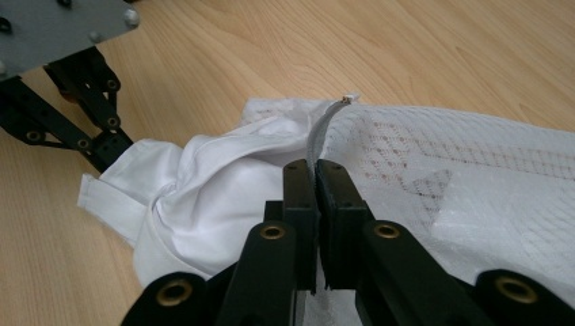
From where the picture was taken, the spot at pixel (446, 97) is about 9.9 inches away.
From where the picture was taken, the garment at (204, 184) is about 6.3 inches away.
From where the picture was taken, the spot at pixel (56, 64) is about 6.2 inches away.
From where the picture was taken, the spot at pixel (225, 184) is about 6.5 inches away.
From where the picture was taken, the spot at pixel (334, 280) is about 3.0 inches away.
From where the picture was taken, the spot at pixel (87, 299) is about 7.3 inches away.
